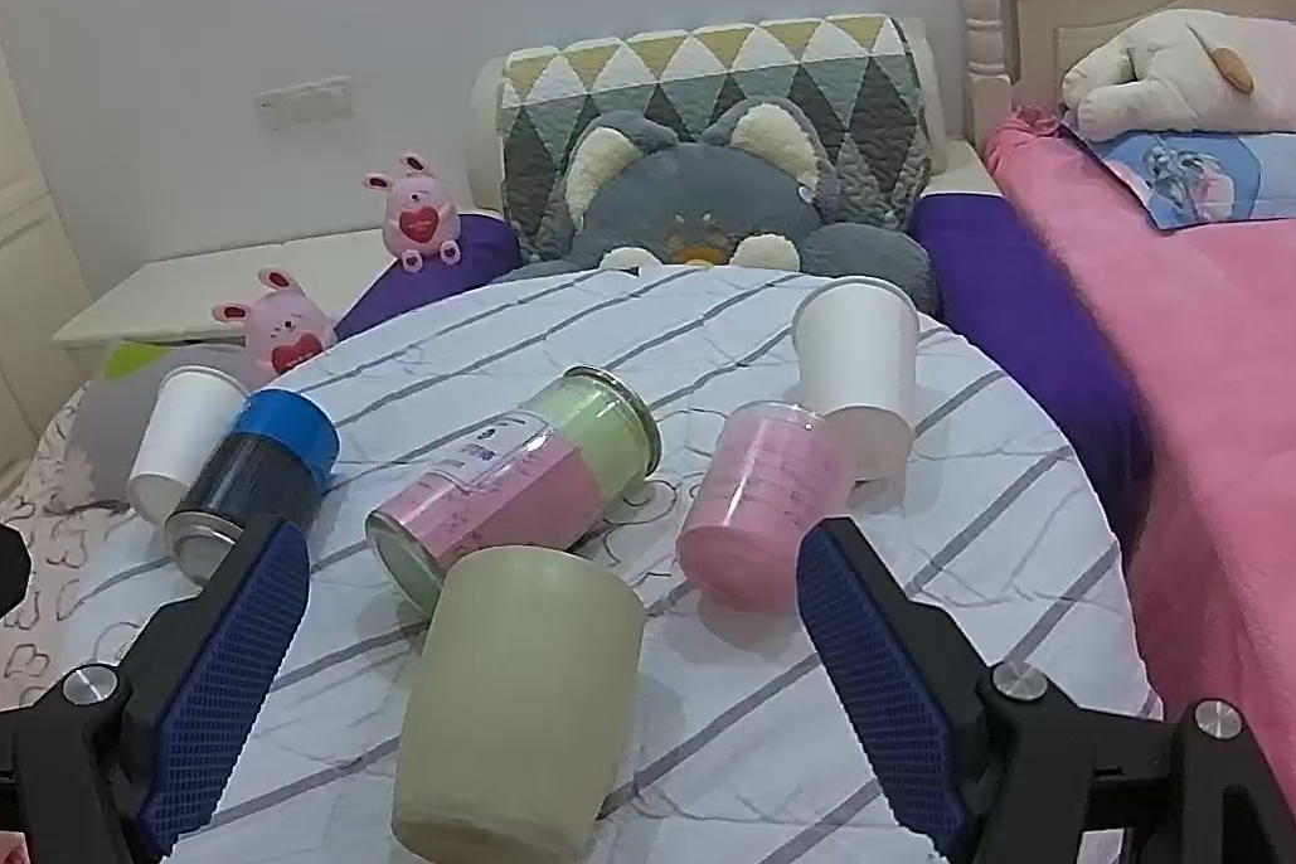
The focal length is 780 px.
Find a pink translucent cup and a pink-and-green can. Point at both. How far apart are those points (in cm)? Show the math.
Pink translucent cup: pixel (758, 504), depth ≈ 28.9 cm
Pink-and-green can: pixel (511, 485), depth ≈ 32.8 cm
Gap in the image plane ≈ 9.7 cm
Depth gap = 32.8 − 28.9 = 3.9 cm
Distance = √(gap in the image plane² + depth gap²) = √(9.7² + 3.9²) = 10.5 cm
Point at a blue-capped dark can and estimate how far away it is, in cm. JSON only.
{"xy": [253, 479], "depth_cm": 37.4}
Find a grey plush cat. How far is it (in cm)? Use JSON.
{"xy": [689, 214], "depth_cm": 102.7}
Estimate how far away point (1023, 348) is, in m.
0.644
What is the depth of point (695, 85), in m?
1.135
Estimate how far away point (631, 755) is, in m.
0.255
